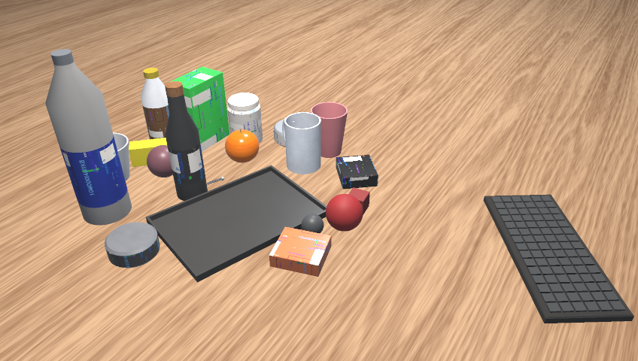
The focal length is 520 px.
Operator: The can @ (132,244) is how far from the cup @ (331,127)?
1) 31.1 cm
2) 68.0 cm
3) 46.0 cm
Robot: 3
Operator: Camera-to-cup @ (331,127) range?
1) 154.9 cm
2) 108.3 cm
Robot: 2
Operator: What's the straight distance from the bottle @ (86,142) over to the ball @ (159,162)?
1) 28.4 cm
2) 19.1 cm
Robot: 2
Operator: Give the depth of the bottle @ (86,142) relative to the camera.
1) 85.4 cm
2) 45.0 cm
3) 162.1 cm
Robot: 1
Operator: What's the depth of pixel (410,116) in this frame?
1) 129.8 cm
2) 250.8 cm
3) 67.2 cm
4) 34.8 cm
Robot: 1
